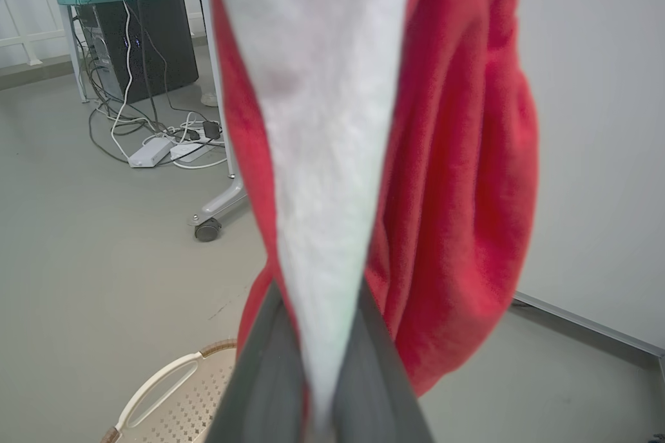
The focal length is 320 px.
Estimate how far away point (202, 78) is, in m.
1.98
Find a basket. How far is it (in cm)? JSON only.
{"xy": [174, 422], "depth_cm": 41.4}
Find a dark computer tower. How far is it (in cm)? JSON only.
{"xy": [102, 17], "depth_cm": 133.0}
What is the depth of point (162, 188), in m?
1.00
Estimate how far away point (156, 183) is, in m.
1.03
